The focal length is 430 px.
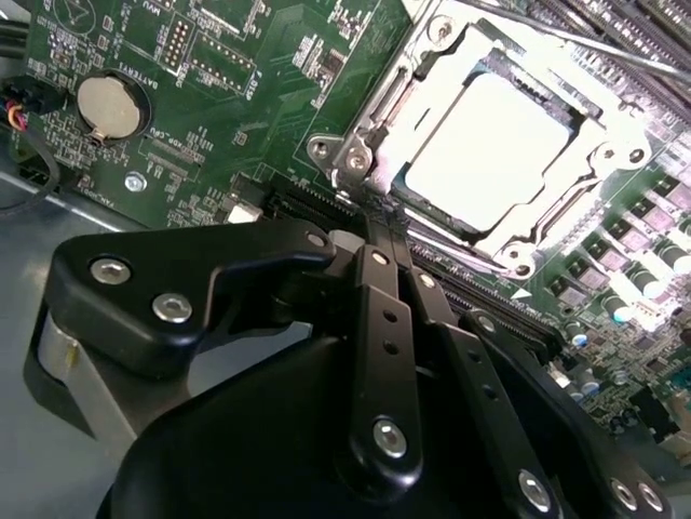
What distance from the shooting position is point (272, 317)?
10.9 cm

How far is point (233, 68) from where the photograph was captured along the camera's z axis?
136mm

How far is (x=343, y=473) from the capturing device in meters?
0.061

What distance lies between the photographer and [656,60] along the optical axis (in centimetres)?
12.9

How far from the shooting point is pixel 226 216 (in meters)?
0.163

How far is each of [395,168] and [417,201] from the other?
0.63 inches

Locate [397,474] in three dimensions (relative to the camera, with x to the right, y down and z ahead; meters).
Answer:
(0.008, 0.030, 0.060)

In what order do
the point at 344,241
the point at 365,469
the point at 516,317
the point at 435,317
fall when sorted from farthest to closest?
the point at 516,317, the point at 344,241, the point at 435,317, the point at 365,469

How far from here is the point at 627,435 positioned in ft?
0.708

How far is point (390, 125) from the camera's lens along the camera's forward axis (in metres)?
0.138

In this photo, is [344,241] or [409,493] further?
[344,241]

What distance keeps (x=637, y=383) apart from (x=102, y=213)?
0.821 ft

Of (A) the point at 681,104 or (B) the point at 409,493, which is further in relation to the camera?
(A) the point at 681,104

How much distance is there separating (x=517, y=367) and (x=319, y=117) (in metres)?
0.098

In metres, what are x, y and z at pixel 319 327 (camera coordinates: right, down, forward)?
(-0.006, 0.018, 0.109)

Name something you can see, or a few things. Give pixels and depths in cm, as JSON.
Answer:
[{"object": "round coin battery", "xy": [111, 105], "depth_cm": 13.7}, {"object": "green board", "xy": [239, 97], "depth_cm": 14.1}, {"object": "cpu cover", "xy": [394, 103], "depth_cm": 13.5}]

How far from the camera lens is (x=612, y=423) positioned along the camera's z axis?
218 mm

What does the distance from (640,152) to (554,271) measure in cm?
5.2
